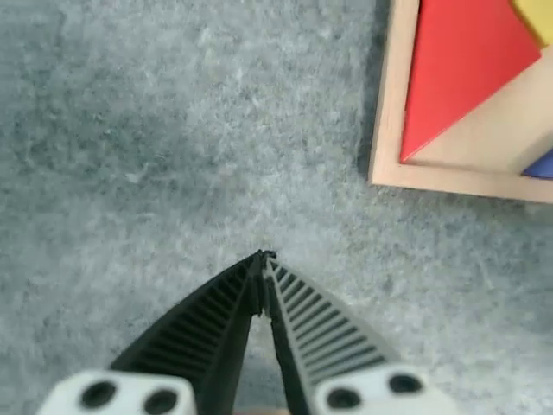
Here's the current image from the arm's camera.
measured depth of the point at column 550, row 285 - 6.9 in
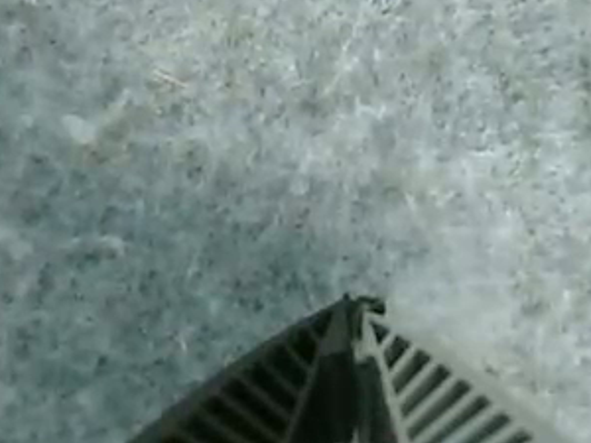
measured depth of the point at column 268, row 211 - 5.5 in
